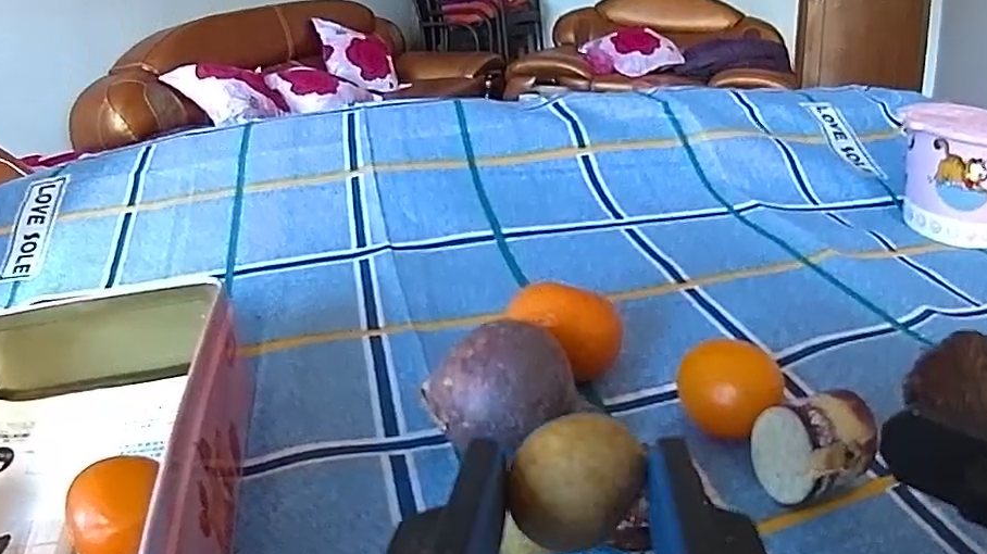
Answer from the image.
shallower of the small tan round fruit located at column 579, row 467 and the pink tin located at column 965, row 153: the small tan round fruit
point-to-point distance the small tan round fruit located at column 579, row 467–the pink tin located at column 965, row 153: 38 centimetres
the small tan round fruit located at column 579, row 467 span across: 2 centimetres
